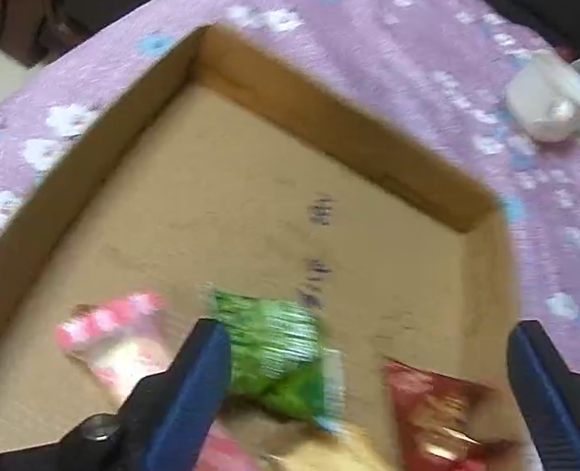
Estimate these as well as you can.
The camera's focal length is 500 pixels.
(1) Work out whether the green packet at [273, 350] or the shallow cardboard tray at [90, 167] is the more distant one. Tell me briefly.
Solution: I think the shallow cardboard tray.
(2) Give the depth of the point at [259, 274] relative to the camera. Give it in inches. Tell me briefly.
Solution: The depth is 8.4 in.
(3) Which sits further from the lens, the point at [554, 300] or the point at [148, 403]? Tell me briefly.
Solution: The point at [554, 300] is the farther one.
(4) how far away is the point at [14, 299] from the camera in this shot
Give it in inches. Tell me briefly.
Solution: It's about 6.1 in away.
